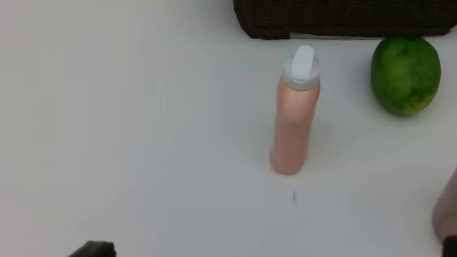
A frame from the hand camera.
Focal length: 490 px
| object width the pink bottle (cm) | 2.8 |
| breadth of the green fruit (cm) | 6.1 |
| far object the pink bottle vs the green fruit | green fruit |
